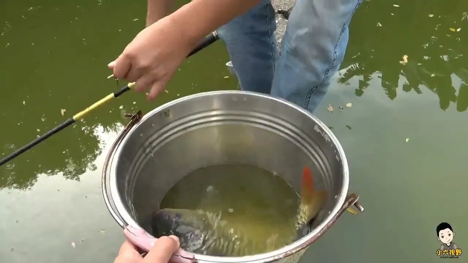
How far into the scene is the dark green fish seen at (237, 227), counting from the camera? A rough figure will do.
36 in
